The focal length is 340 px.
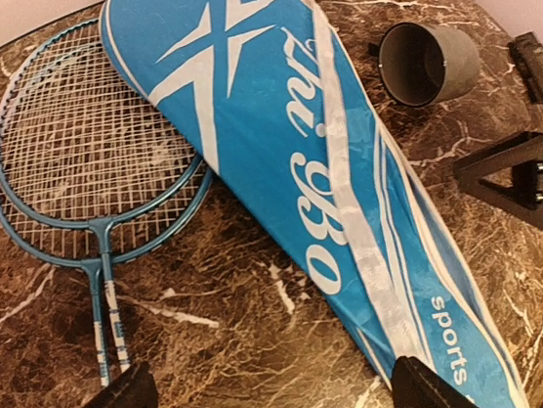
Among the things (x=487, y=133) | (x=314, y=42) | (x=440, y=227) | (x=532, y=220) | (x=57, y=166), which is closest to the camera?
(x=532, y=220)

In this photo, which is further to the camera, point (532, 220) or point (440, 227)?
point (440, 227)

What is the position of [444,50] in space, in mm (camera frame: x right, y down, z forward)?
(161, -142, 261)

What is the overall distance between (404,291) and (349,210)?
0.07 m

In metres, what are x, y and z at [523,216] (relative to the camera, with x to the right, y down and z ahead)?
(0.181, 0.009, 0.193)

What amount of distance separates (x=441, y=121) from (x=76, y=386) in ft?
1.42

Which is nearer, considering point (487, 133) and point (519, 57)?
point (519, 57)

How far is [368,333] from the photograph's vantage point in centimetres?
21.0

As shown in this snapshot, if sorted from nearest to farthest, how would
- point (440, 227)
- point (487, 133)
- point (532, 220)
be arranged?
point (532, 220)
point (440, 227)
point (487, 133)

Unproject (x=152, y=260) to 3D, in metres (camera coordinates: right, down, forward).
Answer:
(-0.086, 0.041, 0.232)

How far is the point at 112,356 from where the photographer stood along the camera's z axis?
7.84 inches

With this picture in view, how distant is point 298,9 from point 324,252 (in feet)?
0.87

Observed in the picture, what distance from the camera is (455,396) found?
0.206ft

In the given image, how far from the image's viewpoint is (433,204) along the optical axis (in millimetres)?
278

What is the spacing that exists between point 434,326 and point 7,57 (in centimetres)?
50.2

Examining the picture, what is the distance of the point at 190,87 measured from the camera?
24.7 cm

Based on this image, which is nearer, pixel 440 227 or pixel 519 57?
pixel 519 57

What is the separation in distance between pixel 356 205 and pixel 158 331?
173mm

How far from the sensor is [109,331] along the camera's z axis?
20.5 centimetres

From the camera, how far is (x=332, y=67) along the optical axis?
0.29m

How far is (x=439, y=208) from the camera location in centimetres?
29.9

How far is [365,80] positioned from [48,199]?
333 millimetres

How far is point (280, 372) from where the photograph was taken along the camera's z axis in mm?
219
